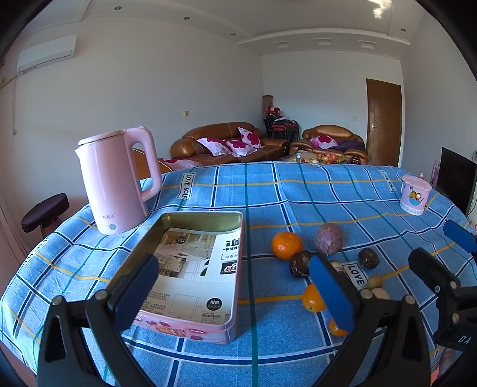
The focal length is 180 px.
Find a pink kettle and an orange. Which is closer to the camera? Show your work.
Pink kettle: at (116, 198), depth ≈ 32.5 cm
Orange: at (287, 243), depth ≈ 24.4 cm
Comparison: 24.4 < 32.5
Answer: orange
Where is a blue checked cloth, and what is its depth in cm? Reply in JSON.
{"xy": [283, 344], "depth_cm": 13.9}
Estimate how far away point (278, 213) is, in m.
0.371
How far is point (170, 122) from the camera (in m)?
2.372
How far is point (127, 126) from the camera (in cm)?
187.7
